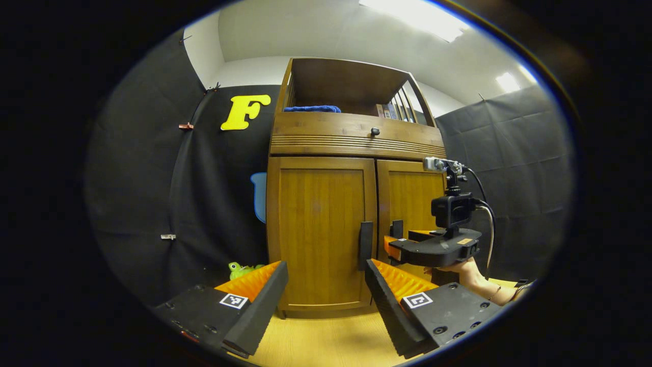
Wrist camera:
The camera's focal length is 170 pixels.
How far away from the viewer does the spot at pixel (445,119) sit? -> That's 107.1 centimetres.
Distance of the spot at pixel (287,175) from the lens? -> 40.4 centimetres, roughly.
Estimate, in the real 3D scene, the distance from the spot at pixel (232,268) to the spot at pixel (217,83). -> Close to 143.3 centimetres.
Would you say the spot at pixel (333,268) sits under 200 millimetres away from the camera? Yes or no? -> No
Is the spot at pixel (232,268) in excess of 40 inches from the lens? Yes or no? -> No
